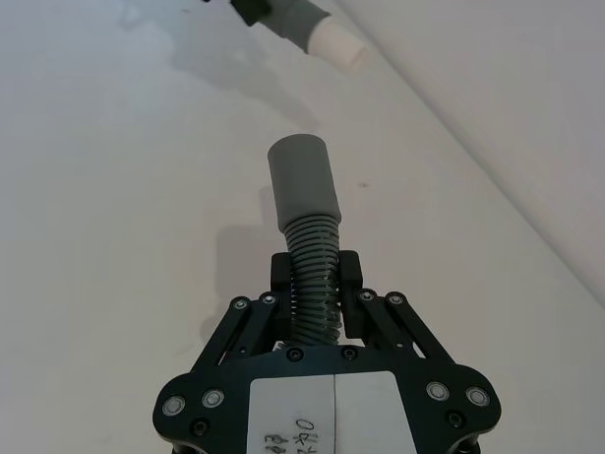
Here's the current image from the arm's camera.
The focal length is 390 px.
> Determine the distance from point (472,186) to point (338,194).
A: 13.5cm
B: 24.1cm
A
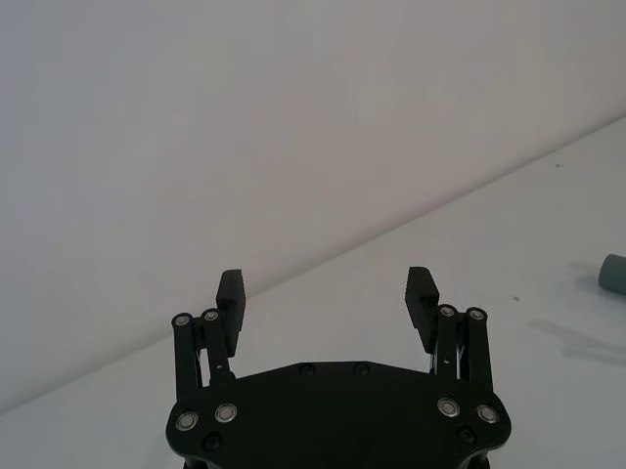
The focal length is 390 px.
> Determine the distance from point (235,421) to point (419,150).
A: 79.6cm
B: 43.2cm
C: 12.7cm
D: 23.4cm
B
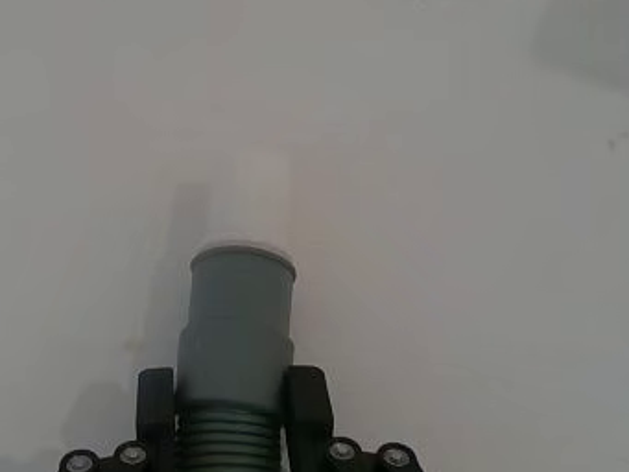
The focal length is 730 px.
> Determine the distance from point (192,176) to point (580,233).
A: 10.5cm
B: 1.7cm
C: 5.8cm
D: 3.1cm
A
